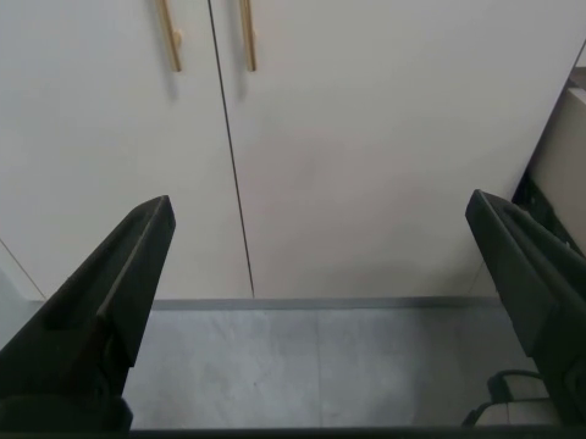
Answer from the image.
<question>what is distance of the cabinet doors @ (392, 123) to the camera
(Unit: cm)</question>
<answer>47.5</answer>
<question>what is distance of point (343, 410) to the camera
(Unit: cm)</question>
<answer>66.1</answer>
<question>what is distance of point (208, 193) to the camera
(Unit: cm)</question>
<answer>54.4</answer>
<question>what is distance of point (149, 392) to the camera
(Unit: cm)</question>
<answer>68.0</answer>
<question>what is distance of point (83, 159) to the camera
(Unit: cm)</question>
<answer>50.2</answer>
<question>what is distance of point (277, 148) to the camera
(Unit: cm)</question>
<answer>49.6</answer>
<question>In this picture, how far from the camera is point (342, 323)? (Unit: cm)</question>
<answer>77.4</answer>
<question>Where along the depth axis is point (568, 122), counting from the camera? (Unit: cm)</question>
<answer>47.9</answer>
